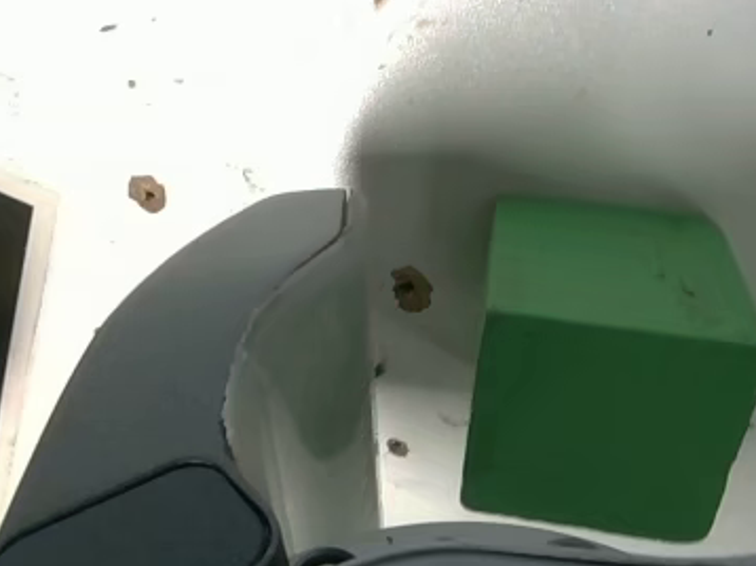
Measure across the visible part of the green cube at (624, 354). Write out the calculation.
Physical size ≈ 5.5 cm
Opposite edges: (604, 531), (641, 208)
Size in pixels = √((641 - 604)² + (531 - 208)²) = 325 px
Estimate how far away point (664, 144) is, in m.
0.14
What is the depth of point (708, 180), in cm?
14.2
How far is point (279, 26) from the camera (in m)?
0.14
